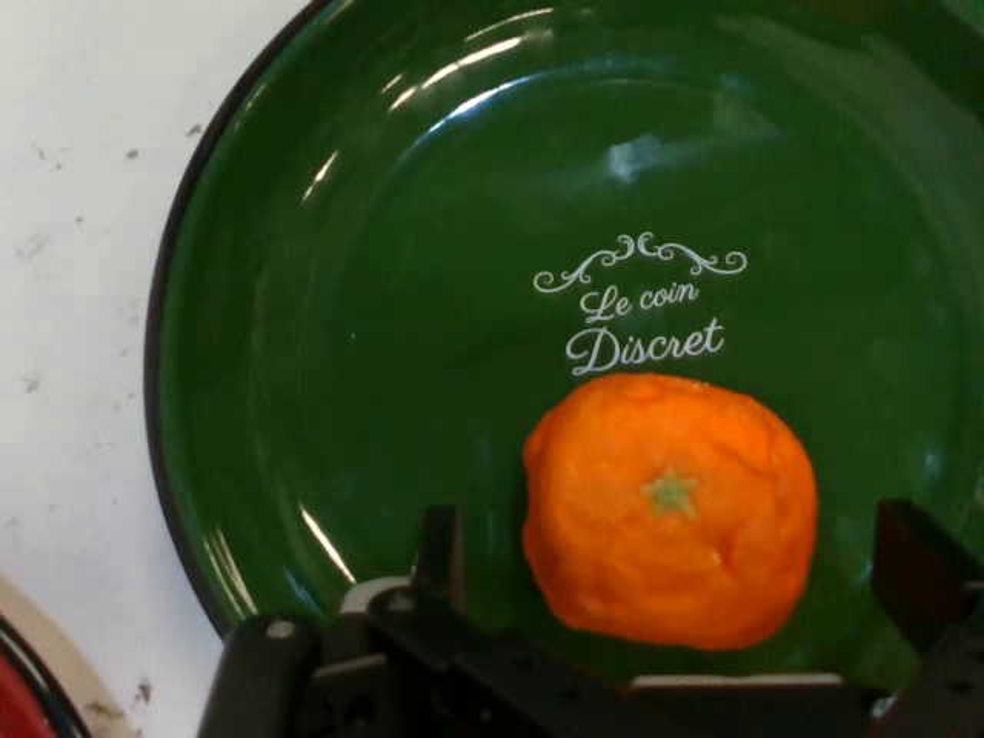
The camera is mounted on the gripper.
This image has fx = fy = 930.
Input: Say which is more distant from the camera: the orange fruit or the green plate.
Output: The green plate
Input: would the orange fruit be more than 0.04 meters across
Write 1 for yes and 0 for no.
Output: 1
